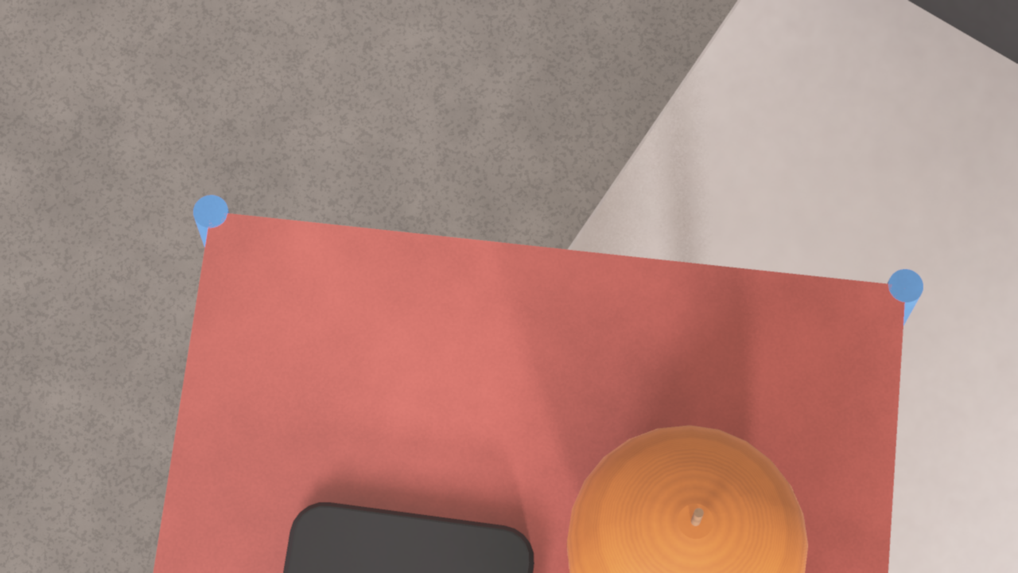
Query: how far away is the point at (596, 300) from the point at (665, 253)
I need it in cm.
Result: 68.3
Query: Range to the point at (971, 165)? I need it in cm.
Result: 140.2
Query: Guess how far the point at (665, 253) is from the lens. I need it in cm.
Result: 138.4
